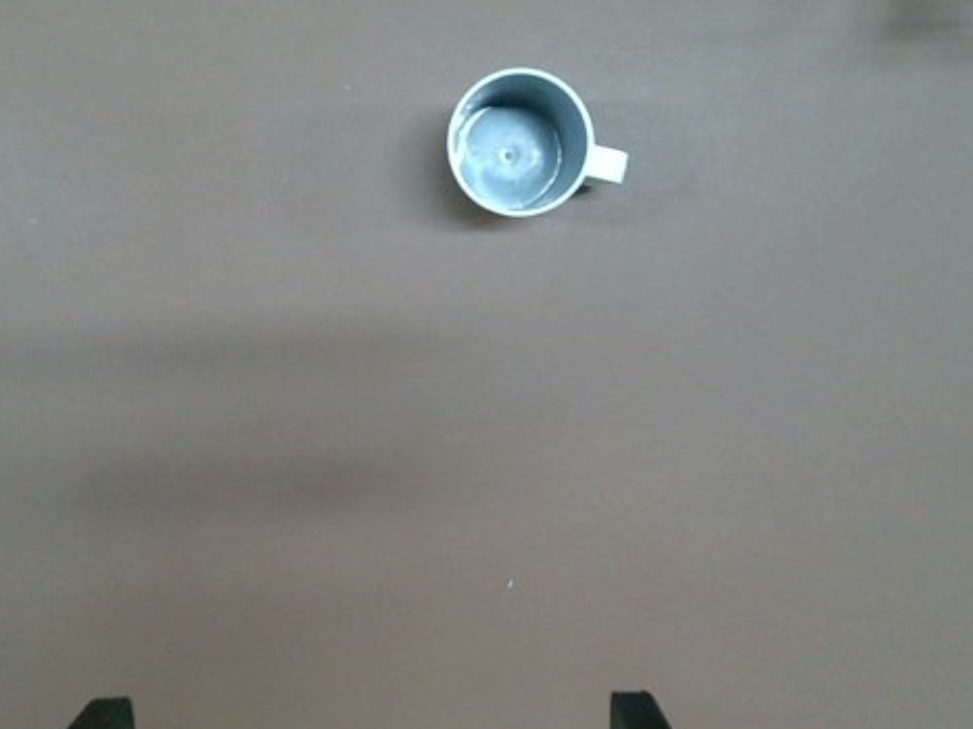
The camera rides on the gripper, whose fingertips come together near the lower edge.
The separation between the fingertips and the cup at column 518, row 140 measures 44.8 centimetres.
